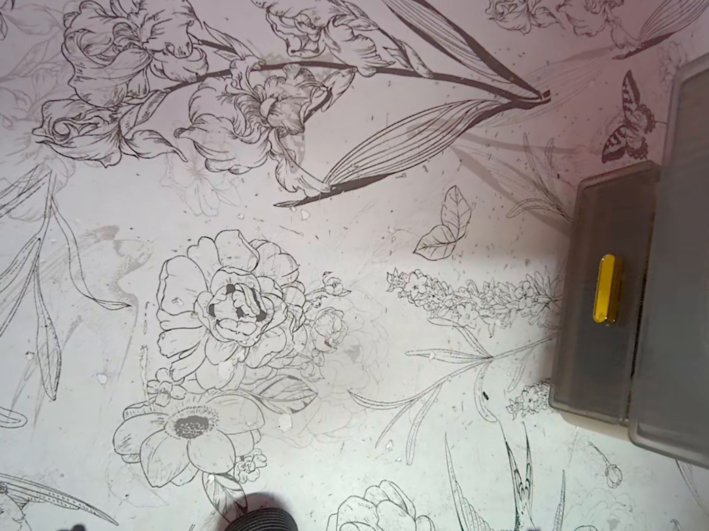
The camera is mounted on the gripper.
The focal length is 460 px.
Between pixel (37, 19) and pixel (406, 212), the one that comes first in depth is pixel (37, 19).
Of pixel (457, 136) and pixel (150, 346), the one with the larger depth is pixel (457, 136).
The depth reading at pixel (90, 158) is 28.6 cm.
